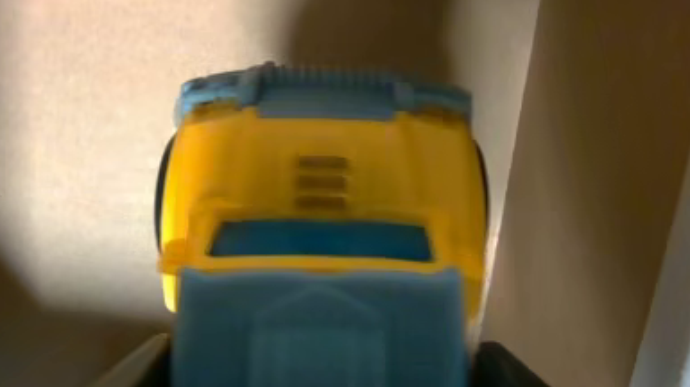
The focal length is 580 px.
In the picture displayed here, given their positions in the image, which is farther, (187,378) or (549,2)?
(549,2)

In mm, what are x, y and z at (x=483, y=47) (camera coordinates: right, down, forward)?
(42, -44, 177)

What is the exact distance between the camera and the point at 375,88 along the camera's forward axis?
103 millimetres

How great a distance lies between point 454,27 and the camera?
17.5 centimetres

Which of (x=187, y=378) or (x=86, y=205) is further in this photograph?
(x=86, y=205)

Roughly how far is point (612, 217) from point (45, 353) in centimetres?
19.4

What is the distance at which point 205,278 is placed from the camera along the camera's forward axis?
82 mm

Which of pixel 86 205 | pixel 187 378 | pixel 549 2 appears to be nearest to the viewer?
pixel 187 378

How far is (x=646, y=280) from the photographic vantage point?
0.106 m

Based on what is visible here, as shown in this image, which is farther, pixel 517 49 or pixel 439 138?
pixel 517 49

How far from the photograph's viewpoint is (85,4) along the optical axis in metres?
0.174

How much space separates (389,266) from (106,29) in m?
0.137

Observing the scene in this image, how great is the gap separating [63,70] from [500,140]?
14.1 centimetres

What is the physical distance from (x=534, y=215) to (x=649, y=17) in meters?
0.066

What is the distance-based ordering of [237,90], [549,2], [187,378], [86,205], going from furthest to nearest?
[86,205] → [549,2] → [237,90] → [187,378]

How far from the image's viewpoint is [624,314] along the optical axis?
112 millimetres

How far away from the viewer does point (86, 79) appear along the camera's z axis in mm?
181

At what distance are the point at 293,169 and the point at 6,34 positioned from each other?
0.446ft

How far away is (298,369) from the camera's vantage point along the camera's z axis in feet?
0.264

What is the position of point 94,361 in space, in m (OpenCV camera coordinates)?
(-0.091, 0.061, 0.209)

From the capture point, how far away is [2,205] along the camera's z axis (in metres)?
0.193

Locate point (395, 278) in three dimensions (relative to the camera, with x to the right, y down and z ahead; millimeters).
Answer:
(7, 12, 83)

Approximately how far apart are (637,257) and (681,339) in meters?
0.017
